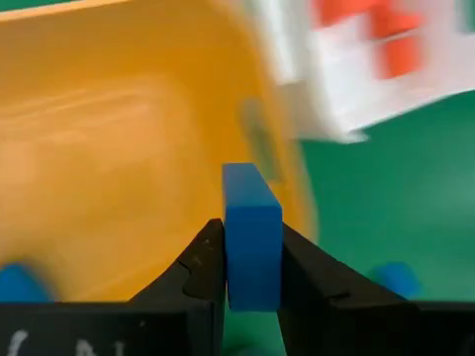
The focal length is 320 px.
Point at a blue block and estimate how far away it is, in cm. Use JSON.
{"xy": [253, 235], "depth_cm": 8.1}
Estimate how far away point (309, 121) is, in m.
0.213
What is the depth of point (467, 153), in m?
0.366
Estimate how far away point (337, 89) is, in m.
0.270
